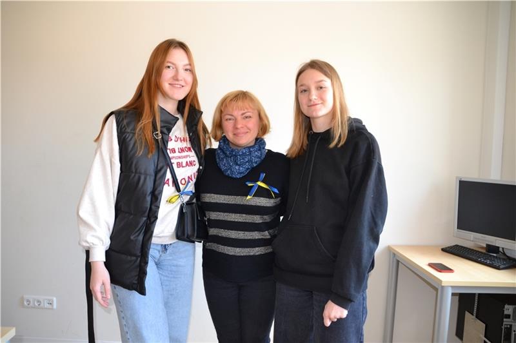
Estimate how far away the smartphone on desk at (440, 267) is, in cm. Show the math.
Edges: (427, 264), (453, 271)
True size ~ 15.6 cm
Size in the image = sqrt((453 - 427)**2 + (271 - 264)**2) = 27 px
Focal length ~ 310 px
Depth = focal length * true size / size in the image = 310 * 15.6 / 27 = 179.1 cm
